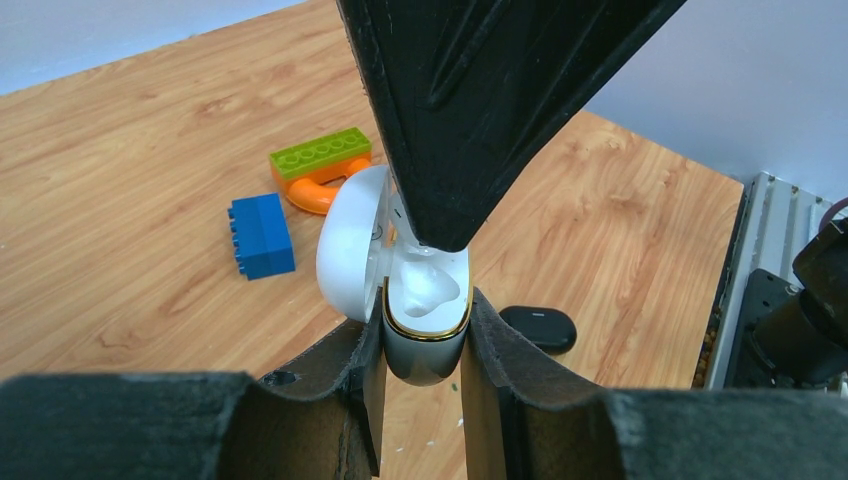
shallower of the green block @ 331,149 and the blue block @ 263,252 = The blue block.
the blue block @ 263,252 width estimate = 4.1 cm.
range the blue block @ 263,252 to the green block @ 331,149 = 14.0 cm.
